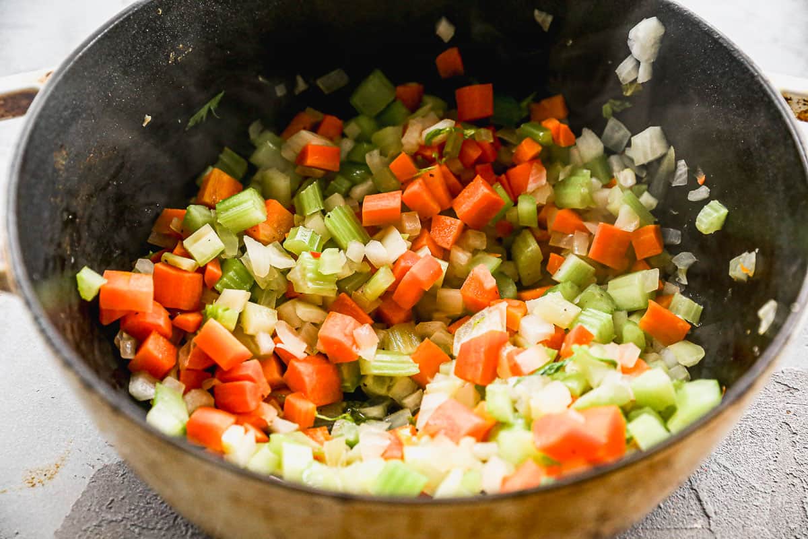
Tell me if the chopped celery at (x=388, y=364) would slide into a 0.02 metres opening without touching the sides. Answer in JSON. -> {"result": true}
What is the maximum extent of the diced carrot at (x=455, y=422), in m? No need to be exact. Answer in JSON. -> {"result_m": 0.02}
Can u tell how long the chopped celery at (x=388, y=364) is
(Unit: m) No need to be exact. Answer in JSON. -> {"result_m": 0.02}
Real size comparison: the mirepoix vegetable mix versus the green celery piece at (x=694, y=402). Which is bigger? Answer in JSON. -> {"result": "mirepoix vegetable mix"}
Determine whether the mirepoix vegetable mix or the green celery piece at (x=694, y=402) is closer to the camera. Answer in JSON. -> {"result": "green celery piece"}
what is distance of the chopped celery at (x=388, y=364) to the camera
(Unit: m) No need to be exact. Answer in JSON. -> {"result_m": 0.38}
